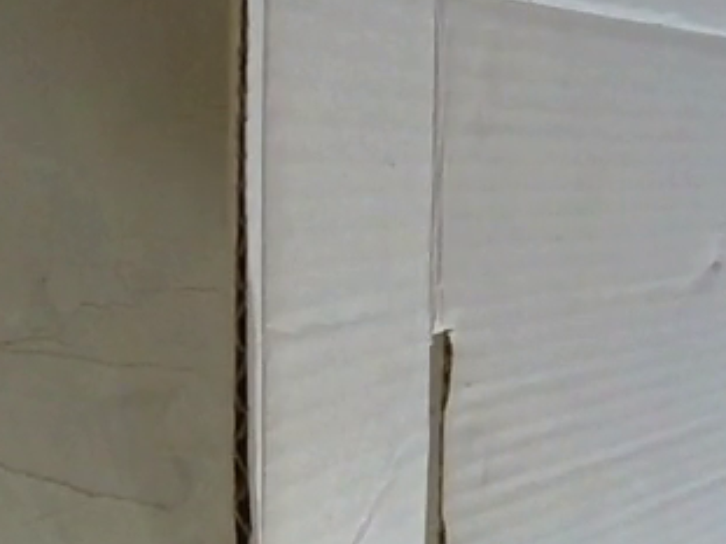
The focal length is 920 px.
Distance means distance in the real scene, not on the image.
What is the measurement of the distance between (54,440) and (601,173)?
12.5 centimetres

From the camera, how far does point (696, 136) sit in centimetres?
22.2

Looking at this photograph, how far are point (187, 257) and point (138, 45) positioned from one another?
39 millimetres

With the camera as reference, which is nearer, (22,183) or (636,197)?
(22,183)

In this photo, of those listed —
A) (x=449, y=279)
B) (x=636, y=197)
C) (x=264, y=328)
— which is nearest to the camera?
(x=264, y=328)

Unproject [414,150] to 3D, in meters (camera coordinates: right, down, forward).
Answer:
(0.009, -0.022, 0.168)

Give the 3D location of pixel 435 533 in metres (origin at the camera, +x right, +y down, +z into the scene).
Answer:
(0.014, 0.051, 0.183)

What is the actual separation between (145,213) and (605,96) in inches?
3.98

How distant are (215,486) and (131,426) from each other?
0.071 feet

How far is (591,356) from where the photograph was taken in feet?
0.68

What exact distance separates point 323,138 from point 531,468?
8.8 cm

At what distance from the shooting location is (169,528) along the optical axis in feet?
0.56

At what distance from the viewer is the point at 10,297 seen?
0.496 feet

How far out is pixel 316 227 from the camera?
0.504 feet

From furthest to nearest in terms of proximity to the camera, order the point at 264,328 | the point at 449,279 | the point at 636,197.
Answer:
the point at 636,197 > the point at 449,279 > the point at 264,328

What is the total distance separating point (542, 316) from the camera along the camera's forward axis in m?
0.20

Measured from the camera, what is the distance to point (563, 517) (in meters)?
0.21

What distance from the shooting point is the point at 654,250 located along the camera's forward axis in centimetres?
21.7

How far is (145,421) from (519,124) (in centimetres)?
9.2

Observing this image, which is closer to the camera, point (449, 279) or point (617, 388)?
point (449, 279)

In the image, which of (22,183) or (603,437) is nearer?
(22,183)

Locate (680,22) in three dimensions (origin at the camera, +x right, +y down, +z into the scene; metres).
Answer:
(0.069, -0.055, 0.213)

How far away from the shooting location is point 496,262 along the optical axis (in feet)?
0.61
